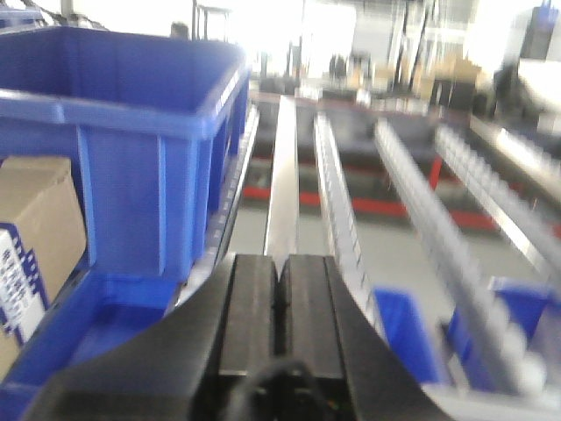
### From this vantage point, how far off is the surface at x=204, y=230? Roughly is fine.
46 centimetres.

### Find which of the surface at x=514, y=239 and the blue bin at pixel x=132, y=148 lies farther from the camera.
The surface at x=514, y=239 is the farther one.

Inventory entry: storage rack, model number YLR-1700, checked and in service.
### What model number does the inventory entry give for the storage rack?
YLR-1700

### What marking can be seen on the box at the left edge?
It has a white label with dark printing on it.

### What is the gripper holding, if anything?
Nothing that can be seen

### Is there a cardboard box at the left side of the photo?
Yes, there is a brown cardboard box at the left edge.

